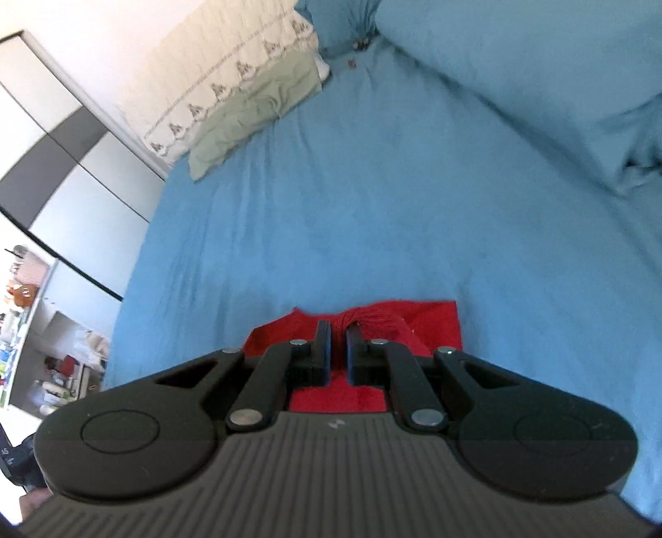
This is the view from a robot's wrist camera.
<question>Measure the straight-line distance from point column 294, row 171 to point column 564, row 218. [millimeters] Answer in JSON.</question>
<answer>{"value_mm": 553}</answer>
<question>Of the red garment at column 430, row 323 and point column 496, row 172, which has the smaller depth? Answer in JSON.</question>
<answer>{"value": "red garment at column 430, row 323"}</answer>
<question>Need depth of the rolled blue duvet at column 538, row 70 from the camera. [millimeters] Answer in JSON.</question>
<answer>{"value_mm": 229}</answer>
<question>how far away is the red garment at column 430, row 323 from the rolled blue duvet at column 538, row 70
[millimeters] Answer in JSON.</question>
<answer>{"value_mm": 304}</answer>
